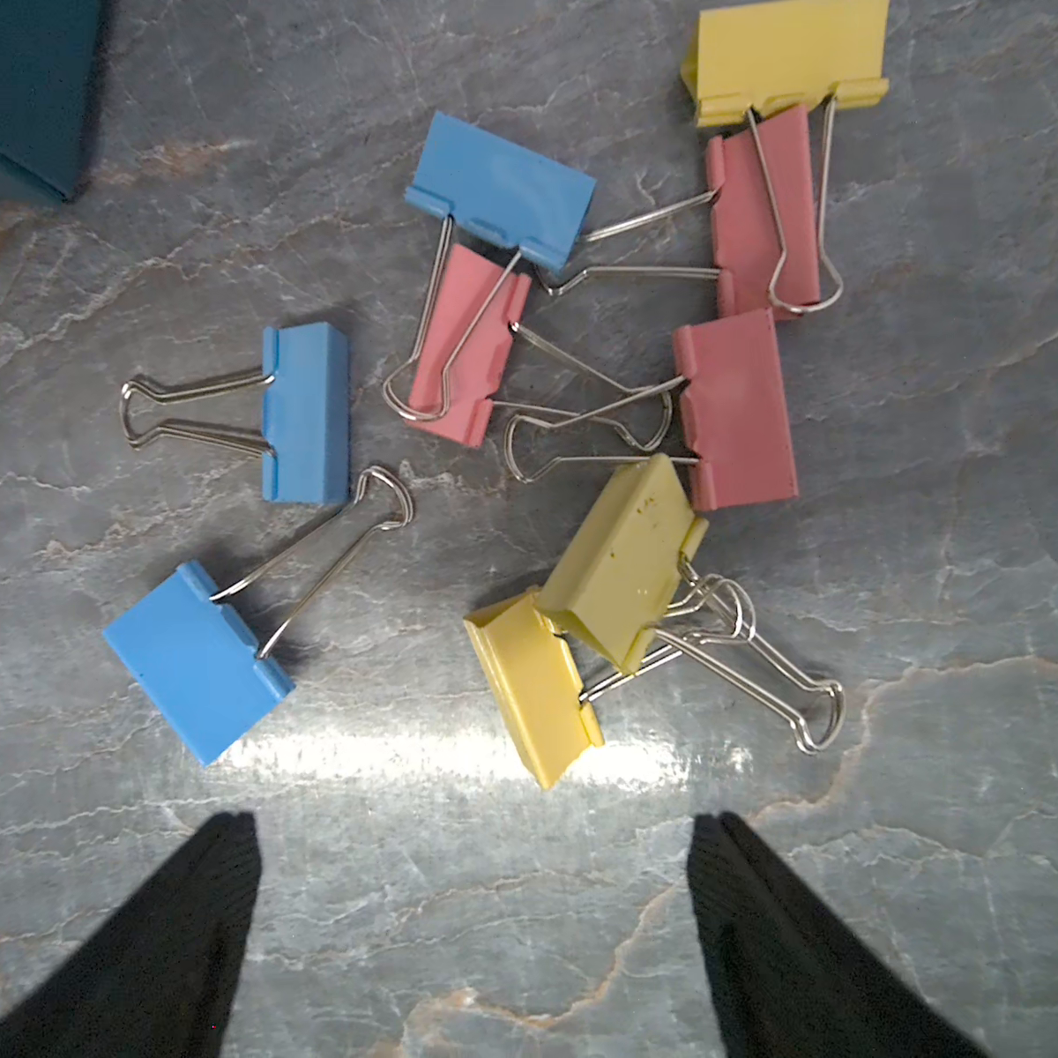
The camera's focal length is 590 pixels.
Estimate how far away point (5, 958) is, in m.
0.21
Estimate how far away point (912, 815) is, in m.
0.19
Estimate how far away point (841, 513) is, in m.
0.18
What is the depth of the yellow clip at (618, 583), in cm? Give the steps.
Actual size ≈ 5.2 cm
Edges: (582, 640), (681, 485)
Apparent size = sqrt((681 - 582)^2 + (640 - 485)^2) = 184 px
Distance = focal length * actual size / apparent size = 590 * 5.2 / 184 = 16.7 cm
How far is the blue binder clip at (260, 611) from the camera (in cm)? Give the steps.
Actual size ≈ 9.8 cm
Edges: (152, 700), (409, 491)
Apparent size = sqrt((409 - 152)^2 + (700 - 491)^2) = 331 px
Distance = focal length * actual size / apparent size = 590 * 9.8 / 331 = 17.5 cm
